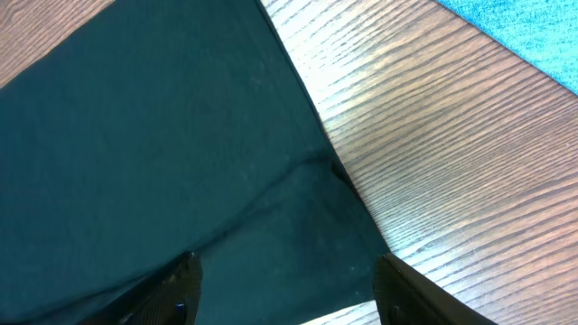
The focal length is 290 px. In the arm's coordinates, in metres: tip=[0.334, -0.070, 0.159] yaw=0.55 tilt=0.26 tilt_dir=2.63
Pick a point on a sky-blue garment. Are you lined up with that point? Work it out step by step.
Sky-blue garment: pixel (533, 25)
Going straight down, the gripper lands at: (311, 162)
Gap right in the image ~ 0.157 m
Gap up in the image ~ 0.105 m
Image right, in the arm's axes = (cos(yaw), sin(yaw)) = (cos(0.55), sin(0.55)) = (0.853, 0.523)
Image up, in the arm's axes = (-sin(yaw), cos(yaw)) = (-0.523, 0.853)
Move = gap right * image right + gap up * image up = 0.157 * (0.853, 0.523) + 0.105 * (-0.523, 0.853) = (0.079, 0.172) m
Goal = tip + move = (0.334, -0.070) + (0.079, 0.172) = (0.413, 0.102) m
Length of the move = sqrt(0.079**2 + 0.172**2) = 0.189 m
Lined up (within 0.02 m)? 0.189 >= 0.02, so no
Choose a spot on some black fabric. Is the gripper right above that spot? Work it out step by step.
Black fabric: pixel (167, 153)
Going straight down, the gripper lands at: (311, 162)
Gap right in the image ~ -0.137 m
Gap up in the image ~ 0.003 m
Image right, in the arm's axes = (cos(yaw), sin(yaw)) = (cos(0.55), sin(0.55)) = (0.853, 0.523)
Image up, in the arm's axes = (-sin(yaw), cos(yaw)) = (-0.523, 0.853)
Move = gap right * image right + gap up * image up = -0.137 * (0.853, 0.523) + 0.003 * (-0.523, 0.853) = (-0.118, -0.069) m
Goal = tip + move = (0.334, -0.070) + (-0.118, -0.069) = (0.216, -0.139) m
Length of the move = sqrt((-0.118)**2 + (-0.069)**2) = 0.137 m
Lined up (within 0.02 m)? 0.137 >= 0.02, so no
